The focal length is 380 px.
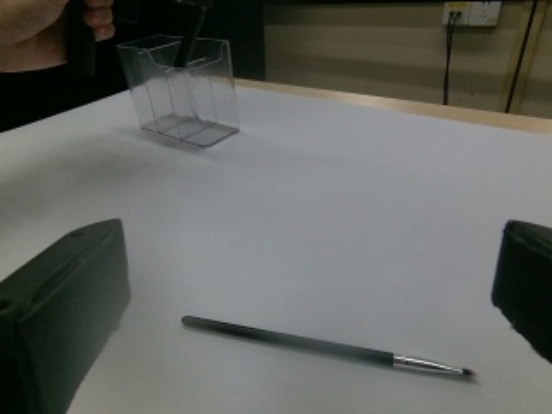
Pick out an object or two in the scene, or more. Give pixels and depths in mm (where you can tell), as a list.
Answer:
- clear plastic holder [180,90]
- thin liner brush [325,344]: 194 mm

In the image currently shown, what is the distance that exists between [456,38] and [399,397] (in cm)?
145.4

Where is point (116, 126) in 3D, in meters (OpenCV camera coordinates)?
(-0.210, -0.105, 0.490)

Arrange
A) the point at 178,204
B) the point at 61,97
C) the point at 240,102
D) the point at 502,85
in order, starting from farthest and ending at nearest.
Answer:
the point at 502,85 → the point at 61,97 → the point at 240,102 → the point at 178,204

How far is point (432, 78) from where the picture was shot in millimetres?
1422

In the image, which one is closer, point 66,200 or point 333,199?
point 333,199

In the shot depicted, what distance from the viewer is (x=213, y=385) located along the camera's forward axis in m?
0.181

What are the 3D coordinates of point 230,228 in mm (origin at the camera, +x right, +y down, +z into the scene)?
(-35, 16, 286)

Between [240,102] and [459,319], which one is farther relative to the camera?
[240,102]

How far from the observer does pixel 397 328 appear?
19.9 cm

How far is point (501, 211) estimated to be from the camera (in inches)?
10.79

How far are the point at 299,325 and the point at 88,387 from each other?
0.111 m

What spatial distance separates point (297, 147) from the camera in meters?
0.393

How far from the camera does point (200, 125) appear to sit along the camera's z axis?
0.404 m

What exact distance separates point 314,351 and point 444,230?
0.133 metres

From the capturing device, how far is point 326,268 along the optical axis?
0.790 ft

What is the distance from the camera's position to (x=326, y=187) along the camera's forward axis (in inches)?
12.73

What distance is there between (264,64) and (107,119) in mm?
1018
